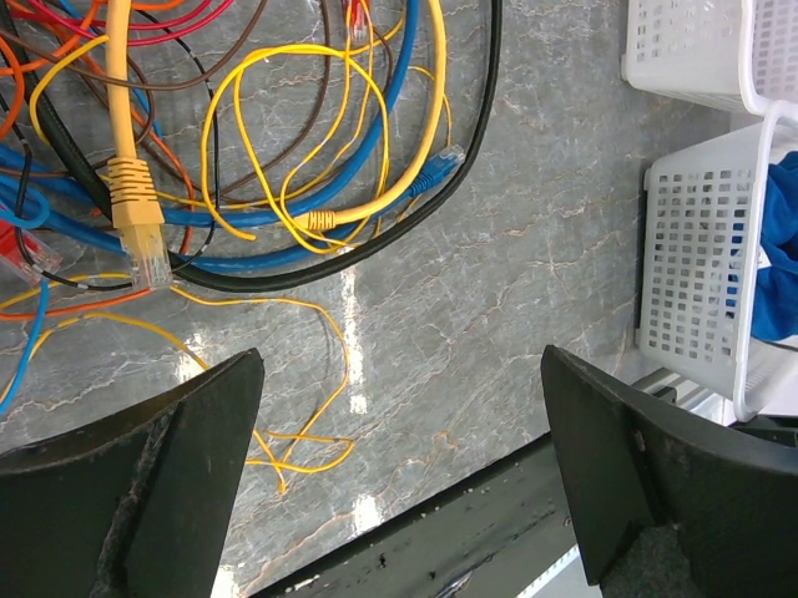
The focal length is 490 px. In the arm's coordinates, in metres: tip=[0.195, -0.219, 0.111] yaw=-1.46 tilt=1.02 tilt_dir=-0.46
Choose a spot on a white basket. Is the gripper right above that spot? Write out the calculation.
White basket: at (725, 55)
Going straight down, the gripper lands at: (256, 327)
Offset right in the picture ~ 0.301 m
Offset up in the picture ~ 0.172 m
Picture right, in the arm's axes = (cos(yaw), sin(yaw)) = (cos(-1.46), sin(-1.46)) = (0.111, -0.994)
Picture up, in the arm's axes = (-sin(yaw), cos(yaw)) = (0.994, 0.111)
Move = offset right * picture right + offset up * picture up = 0.301 * (0.111, -0.994) + 0.172 * (0.994, 0.111) = (0.204, -0.280) m
Target = tip + move = (0.195, -0.219) + (0.204, -0.280) = (0.399, -0.499) m
Distance to move = sqrt(0.204**2 + (-0.280)**2) = 0.346 m
Lined up (within 0.02 m)? 0.346 >= 0.02, so no
